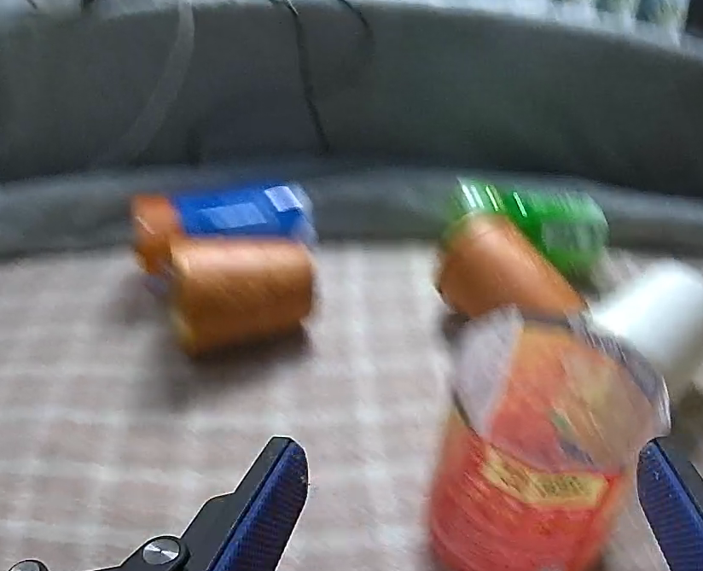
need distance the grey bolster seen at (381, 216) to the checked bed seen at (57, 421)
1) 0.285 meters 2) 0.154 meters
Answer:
1) 0.285 meters
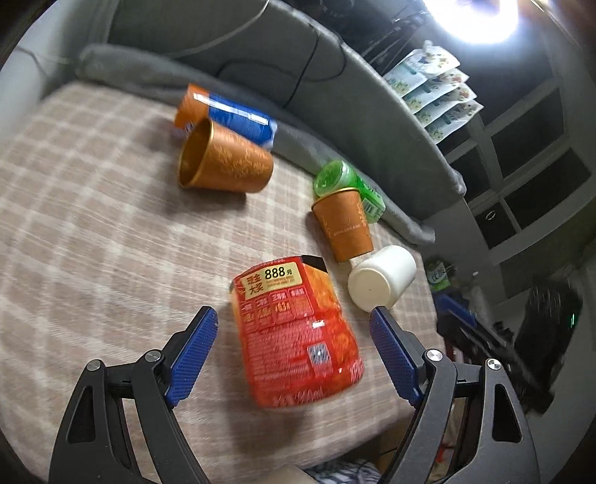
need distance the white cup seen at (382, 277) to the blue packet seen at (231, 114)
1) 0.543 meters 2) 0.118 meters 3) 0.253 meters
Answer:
3) 0.253 meters
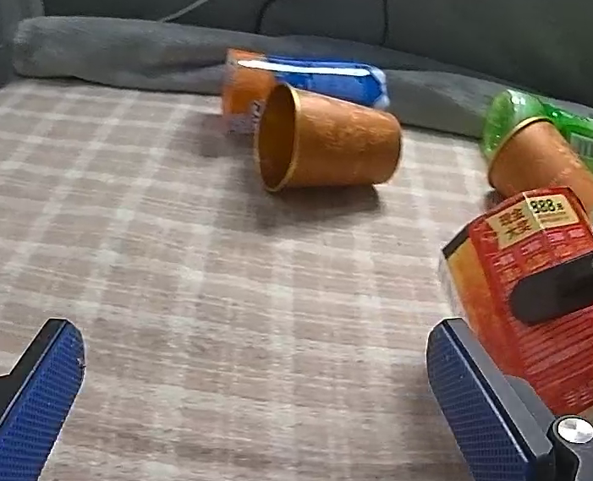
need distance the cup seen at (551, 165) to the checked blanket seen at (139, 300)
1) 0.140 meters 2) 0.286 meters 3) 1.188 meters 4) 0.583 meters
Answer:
2) 0.286 meters
